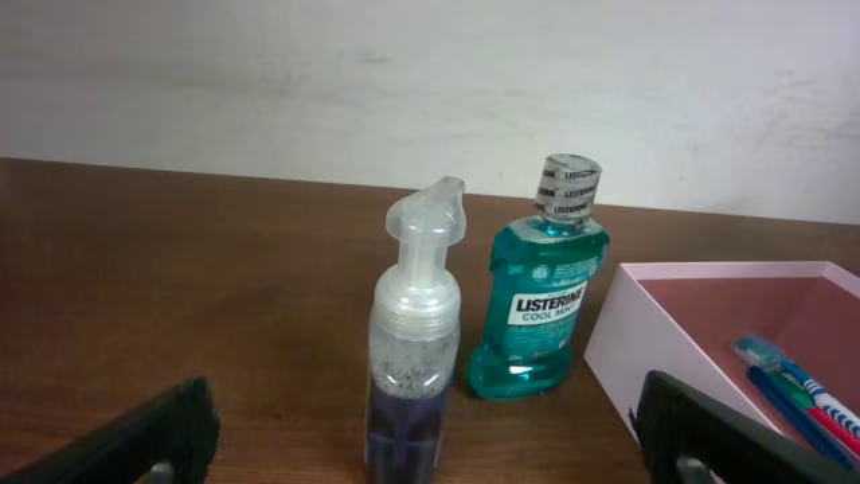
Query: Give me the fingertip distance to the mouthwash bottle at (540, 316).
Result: Straight-line range from the fingertips to the mouthwash bottle at (540, 316): 19.0 cm.
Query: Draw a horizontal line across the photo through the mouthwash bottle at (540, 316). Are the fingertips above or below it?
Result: In the photo, the fingertips are below the mouthwash bottle at (540, 316).
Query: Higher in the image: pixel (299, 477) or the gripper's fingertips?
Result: The gripper's fingertips are higher in the image.
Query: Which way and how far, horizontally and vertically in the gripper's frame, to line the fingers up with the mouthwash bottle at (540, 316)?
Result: The sideways and vertical offset from the gripper's axis to the mouthwash bottle at (540, 316) is 6.8 cm to the right and 8.9 cm down.
